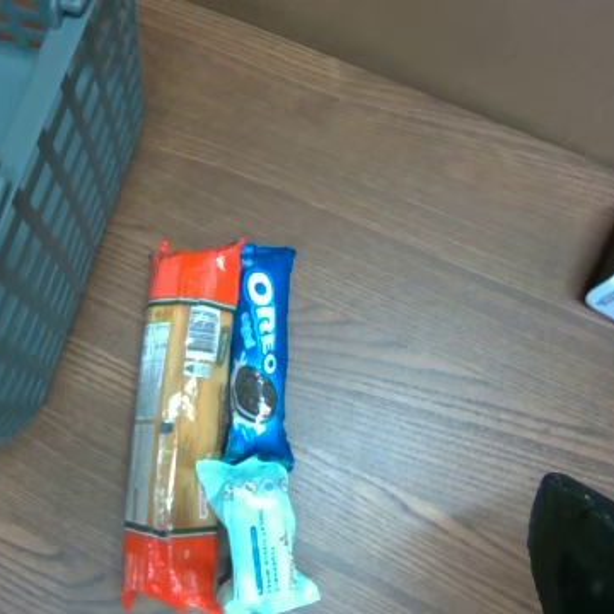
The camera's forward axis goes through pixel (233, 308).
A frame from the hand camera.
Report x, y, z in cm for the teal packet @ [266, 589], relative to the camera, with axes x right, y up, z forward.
[2.6, -20.9, 41.0]
